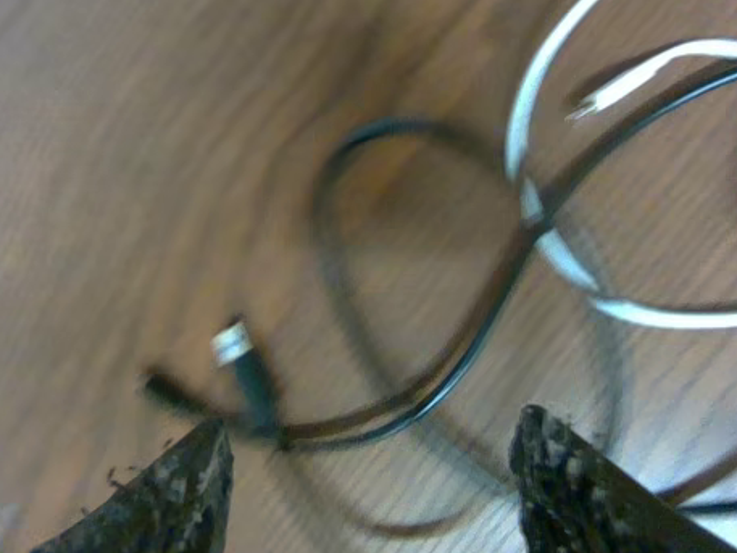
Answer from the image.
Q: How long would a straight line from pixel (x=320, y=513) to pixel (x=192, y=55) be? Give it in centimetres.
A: 19.7 cm
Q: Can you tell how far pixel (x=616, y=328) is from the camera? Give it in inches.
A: 7.1 in
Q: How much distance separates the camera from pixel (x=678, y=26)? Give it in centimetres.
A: 17.7 cm
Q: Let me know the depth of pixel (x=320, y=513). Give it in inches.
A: 8.0 in
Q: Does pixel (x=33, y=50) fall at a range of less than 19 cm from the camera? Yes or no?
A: No
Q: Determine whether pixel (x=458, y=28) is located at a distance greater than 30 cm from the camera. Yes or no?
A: No
